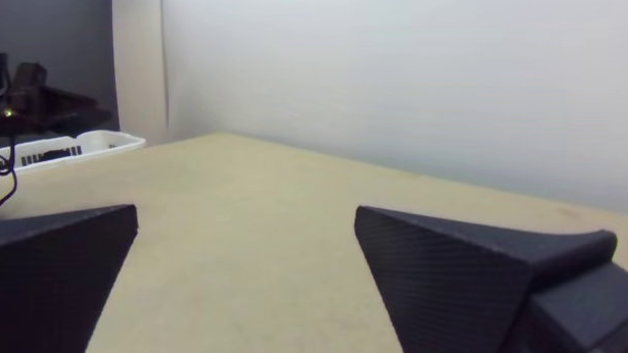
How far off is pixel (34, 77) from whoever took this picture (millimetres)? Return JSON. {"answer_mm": 346}
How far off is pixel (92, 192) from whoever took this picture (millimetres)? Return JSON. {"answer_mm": 522}
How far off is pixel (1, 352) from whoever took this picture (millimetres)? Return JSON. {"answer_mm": 38}
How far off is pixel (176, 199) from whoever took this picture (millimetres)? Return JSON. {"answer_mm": 523}
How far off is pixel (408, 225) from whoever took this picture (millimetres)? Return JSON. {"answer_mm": 83}
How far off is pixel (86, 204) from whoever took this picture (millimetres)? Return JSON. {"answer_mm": 470}
